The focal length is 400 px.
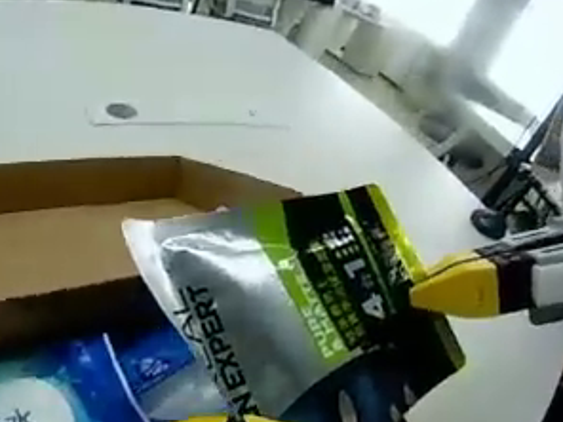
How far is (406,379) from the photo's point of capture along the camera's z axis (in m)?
0.168

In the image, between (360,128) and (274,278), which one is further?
(360,128)

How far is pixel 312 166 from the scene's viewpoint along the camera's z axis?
0.567 meters

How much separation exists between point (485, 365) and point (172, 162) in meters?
0.410

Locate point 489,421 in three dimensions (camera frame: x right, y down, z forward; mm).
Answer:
(226, 214, 339)

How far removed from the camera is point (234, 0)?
276.2 cm

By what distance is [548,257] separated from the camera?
0.164m

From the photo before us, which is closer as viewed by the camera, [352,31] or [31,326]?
[31,326]

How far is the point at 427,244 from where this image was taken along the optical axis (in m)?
0.545

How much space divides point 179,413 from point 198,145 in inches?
14.11

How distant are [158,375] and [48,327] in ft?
0.209

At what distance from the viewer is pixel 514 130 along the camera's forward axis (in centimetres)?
241.3

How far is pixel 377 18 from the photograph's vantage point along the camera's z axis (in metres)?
4.359

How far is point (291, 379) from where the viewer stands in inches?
5.55

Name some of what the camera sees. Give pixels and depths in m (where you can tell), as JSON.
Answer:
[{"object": "wide white table", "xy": [48, 59], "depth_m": 0.508}, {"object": "round cable port", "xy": [120, 111]}]

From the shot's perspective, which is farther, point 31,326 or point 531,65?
point 531,65

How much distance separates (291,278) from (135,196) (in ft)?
0.732

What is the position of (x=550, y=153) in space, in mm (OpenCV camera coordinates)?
(705, -157, 867)
